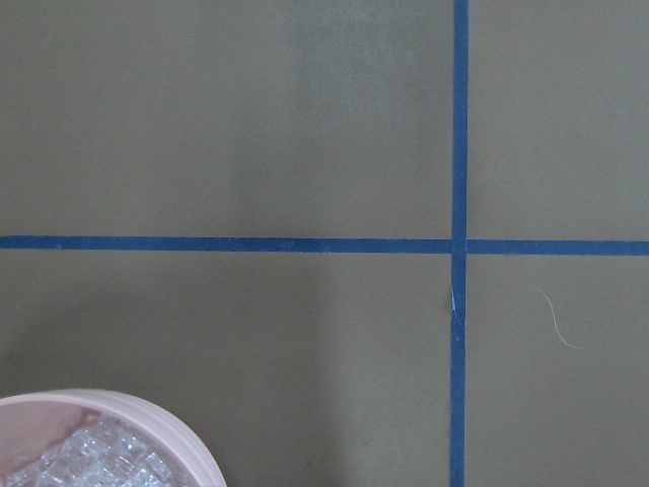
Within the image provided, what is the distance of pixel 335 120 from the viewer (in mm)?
335

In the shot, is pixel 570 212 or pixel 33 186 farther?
pixel 33 186

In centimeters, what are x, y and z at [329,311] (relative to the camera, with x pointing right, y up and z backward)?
(0.2, -5.0, -33.3)

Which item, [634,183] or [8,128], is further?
[8,128]

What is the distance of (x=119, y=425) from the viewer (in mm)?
308

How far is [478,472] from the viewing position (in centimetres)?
32.5

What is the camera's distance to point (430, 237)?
1.081 feet

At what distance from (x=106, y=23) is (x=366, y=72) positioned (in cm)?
19.6

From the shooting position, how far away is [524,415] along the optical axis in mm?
324

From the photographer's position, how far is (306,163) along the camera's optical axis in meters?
0.336

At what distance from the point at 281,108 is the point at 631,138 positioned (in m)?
0.245

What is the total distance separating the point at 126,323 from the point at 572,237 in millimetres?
322

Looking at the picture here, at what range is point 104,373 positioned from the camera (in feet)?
1.119

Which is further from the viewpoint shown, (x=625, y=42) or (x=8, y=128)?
(x=8, y=128)

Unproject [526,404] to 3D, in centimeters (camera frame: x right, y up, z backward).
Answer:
(13.9, -11.2, -32.4)

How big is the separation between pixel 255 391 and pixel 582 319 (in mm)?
234

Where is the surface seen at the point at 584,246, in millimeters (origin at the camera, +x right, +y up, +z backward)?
(179, -3, -323)

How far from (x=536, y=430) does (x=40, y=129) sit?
0.418 meters

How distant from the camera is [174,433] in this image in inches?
10.11

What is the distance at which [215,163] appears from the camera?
34.0 cm

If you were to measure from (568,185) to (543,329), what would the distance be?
0.101m
